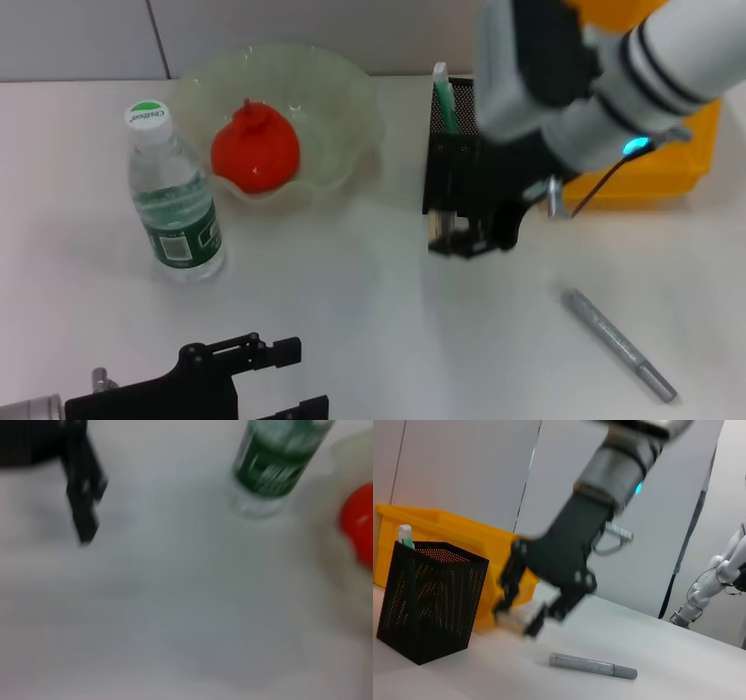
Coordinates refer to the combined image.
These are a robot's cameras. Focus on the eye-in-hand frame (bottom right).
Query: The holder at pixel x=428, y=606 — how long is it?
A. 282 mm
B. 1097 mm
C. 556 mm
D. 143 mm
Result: D
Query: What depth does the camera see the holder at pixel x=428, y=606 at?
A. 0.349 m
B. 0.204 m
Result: A
